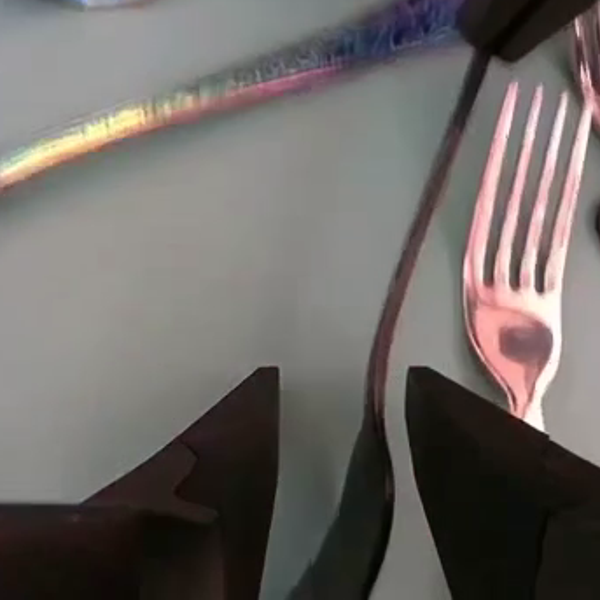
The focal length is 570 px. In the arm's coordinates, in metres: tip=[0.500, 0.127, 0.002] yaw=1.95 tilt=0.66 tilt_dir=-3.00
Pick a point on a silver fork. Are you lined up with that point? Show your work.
Silver fork: pixel (511, 312)
Spot straight below the gripper: (334, 392)
Gap right in the picture ≈ 0.040 m
Gap up in the picture ≈ 0.017 m
Picture right, in the arm's axes = (cos(yaw), sin(yaw)) = (cos(1.95), sin(1.95)) = (-0.370, 0.929)
Picture up, in the arm's axes = (-sin(yaw), cos(yaw)) = (-0.929, -0.370)
Move = gap right * picture right + gap up * picture up = 0.040 * (-0.370, 0.929) + 0.017 * (-0.929, -0.370) = (-0.031, 0.031) m
Goal = tip + move = (0.500, 0.127) + (-0.031, 0.031) = (0.469, 0.158) m
Length of the move = sqrt((-0.031)^2 + 0.031^2) = 0.044 m
Lined up (within 0.02 m)? 0.044 >= 0.02, so no
